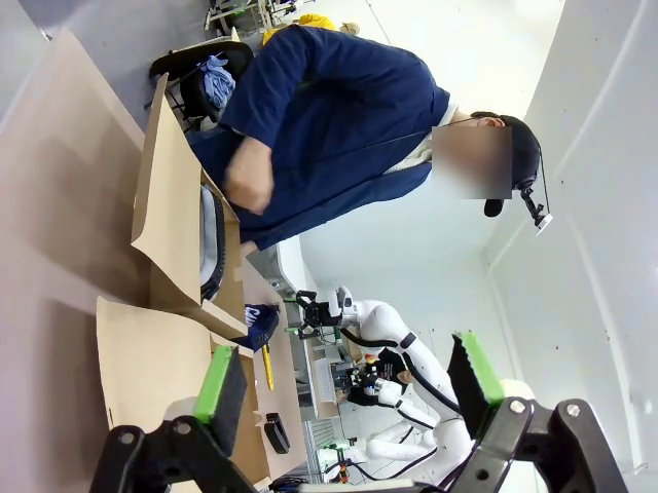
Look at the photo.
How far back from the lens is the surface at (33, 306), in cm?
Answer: approx. 26.9cm
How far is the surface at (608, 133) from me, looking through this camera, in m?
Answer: approx. 1.975m
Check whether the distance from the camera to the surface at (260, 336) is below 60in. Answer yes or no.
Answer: yes
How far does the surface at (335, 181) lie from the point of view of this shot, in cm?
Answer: approx. 86.9cm
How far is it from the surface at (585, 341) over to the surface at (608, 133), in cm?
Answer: approx. 162.0cm
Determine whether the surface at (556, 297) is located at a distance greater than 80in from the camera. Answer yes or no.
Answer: yes
